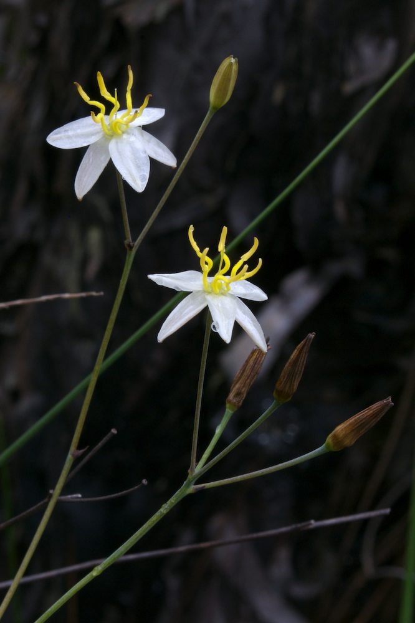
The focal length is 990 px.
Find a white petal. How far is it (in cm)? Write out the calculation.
Location: (91, 166)
Opposite edges: (77, 197), (106, 137)
Size in the image = √((106 - 77)² + (197 - 137)²) = 67 px
Physical size ≈ 1.0 cm
Depth = focal length · physical size / size in the image = 990 · 1.0 / 67 = 14.8 cm
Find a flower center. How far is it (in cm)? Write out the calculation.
Location: (113, 119)
Opposite edges: (75, 82), (130, 123)
Size in the image = √((130 - 75)² + (123 - 82)²) = 69 px
Physical size ≈ 1.1 cm
Depth = focal length · physical size / size in the image = 990 · 1.1 / 69 = 15.8 cm
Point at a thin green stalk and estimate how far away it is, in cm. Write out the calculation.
Location: (200, 392)
Opposite edges: (191, 473), (209, 312)
Size in the image = √((209 - 191)² + (473 - 312)²) = 162 px
Physical size ≈ 2.4 cm
Depth = focal length · physical size / size in the image = 990 · 2.4 / 162 = 14.7 cm
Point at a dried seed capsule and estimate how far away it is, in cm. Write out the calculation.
Location: (356, 425)
Opposite edges: (326, 448), (391, 400)
Size in the image = √((391 - 326)² + (448 - 400)²) = 81 px
Physical size ≈ 1.2 cm
Depth = focal length · physical size / size in the image = 990 · 1.2 / 81 = 14.7 cm
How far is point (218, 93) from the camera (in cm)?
15.3
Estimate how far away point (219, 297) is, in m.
0.148
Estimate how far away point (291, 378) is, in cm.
15.2
